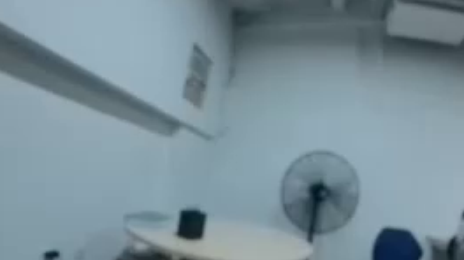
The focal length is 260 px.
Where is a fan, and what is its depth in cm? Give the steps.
Location: (319, 183)
Endpoints: (302, 155), (338, 228)
Apparent span = √((338 - 302)² + (228 - 155)²) = 81 px
Physical span ≈ 79.7 cm
Distance = focal length · physical span / apparent span = 260 · 79.7 / 81 = 255.8 cm
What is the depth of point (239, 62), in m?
3.105
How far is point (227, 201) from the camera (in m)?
2.843
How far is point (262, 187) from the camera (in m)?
2.777
